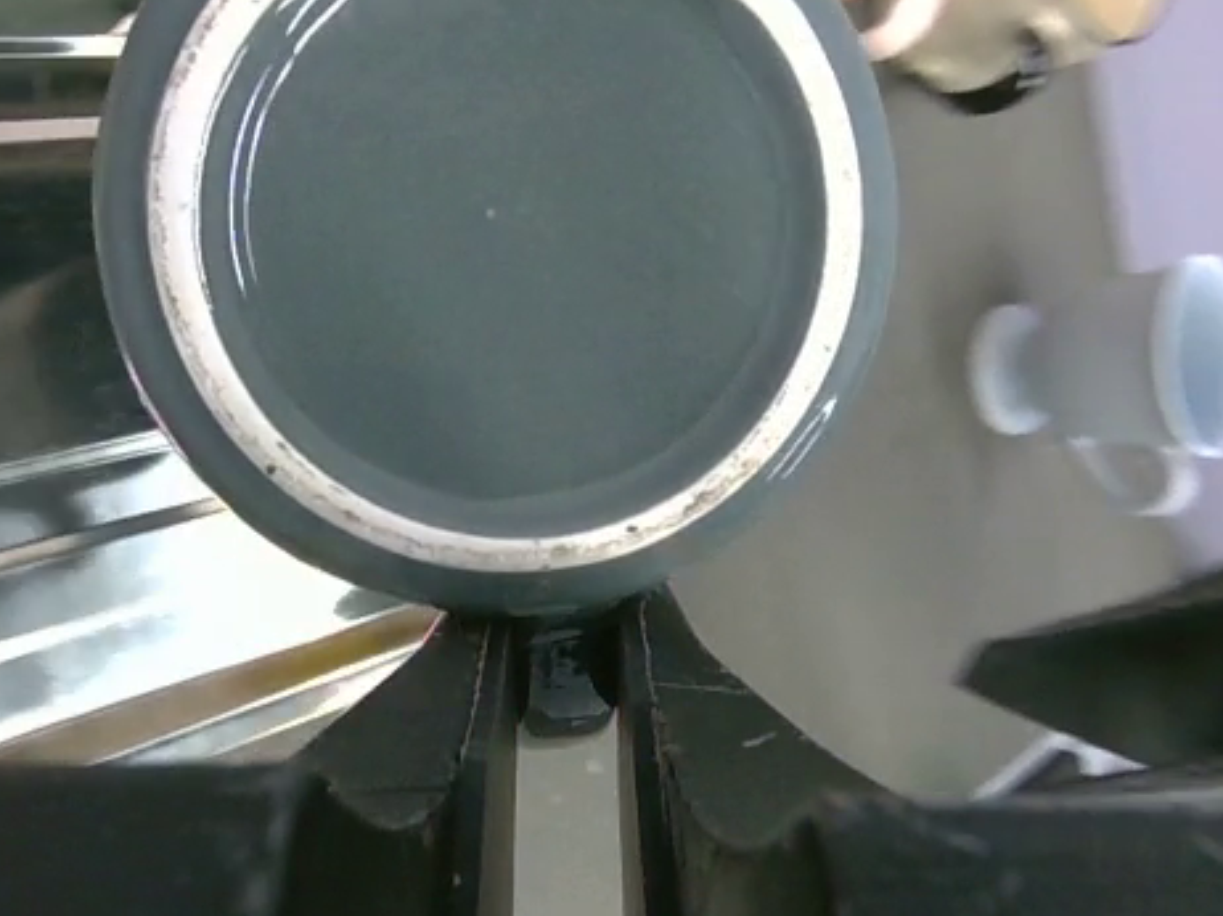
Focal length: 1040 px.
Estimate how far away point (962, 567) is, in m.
0.492
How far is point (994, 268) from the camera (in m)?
0.509
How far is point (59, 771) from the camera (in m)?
0.034
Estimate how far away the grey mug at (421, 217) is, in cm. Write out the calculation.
True size ≈ 7.8 cm
Edge pixels: (93, 217), (893, 217)
Size in pixels = 893 − 93 = 800 px
Depth = focal length × true size / size in pixels = 1040 × 7.8 / 800 = 10.1 cm
